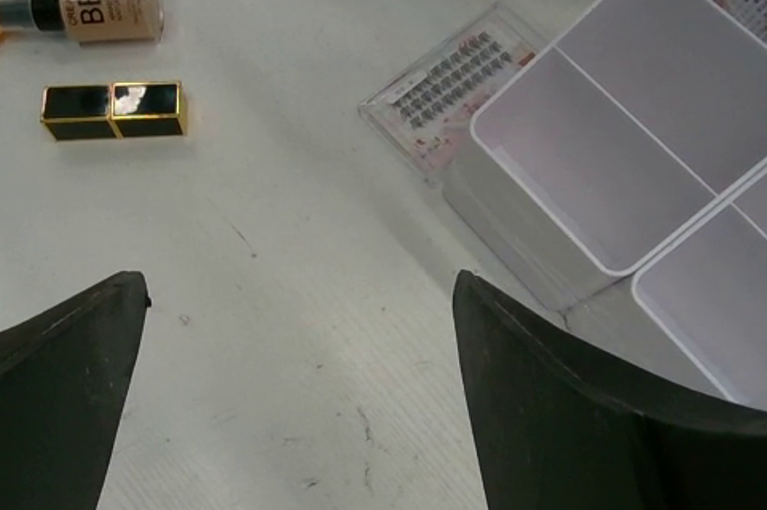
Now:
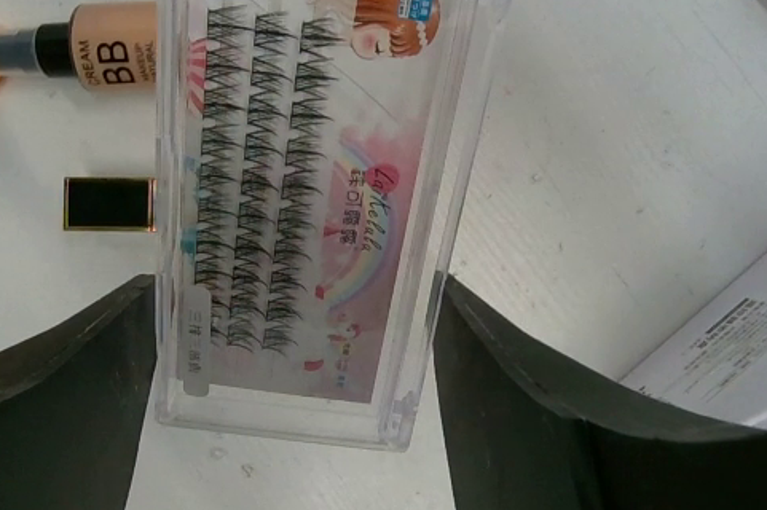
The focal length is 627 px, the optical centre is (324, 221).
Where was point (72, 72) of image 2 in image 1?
[59, 22]
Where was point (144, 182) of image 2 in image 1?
[106, 87]
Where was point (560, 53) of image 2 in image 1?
[411, 12]
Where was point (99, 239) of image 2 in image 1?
[66, 148]
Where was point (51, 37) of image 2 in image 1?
out of view
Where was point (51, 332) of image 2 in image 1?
on the gripper
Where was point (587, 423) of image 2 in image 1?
on the gripper
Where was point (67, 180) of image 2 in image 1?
[47, 89]
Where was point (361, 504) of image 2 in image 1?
[287, 342]
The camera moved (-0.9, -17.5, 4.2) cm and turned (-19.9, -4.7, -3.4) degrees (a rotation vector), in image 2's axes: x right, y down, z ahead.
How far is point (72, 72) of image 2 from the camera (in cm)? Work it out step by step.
Same point in image 1: (59, 22)
Lens distortion: small
With the camera's turn undone = (59, 22) rotated by (19.9, 4.7, 3.4) degrees = (93, -266)
Parallax in y = -266 - 72 = -338 px
Pixels from centre = -266 - 221 = -487 px
Depth = (focal length * move down - pixels from centre * move ahead) / parallax = (627 * (-17.5) - (-487) * 4.2) / (-338) = (-10972.5 - (-2045.4)) / (-338) = -8927.1 / (-338) = 26.4 cm
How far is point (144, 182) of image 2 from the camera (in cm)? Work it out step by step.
Same point in image 1: (106, 87)
Lens distortion: small
With the camera's turn undone = (106, 87) rotated by (19.9, 4.7, 3.4) degrees = (150, -176)
Parallax in y = -176 - 182 = -358 px
Pixels from centre = -176 - 221 = -397 px
Depth = (focal length * move down - pixels from centre * move ahead) / parallax = (627 * (-17.5) - (-397) * 4.2) / (-358) = (-10972.5 - (-1667.4)) / (-358) = -9305.1 / (-358) = 26.0 cm
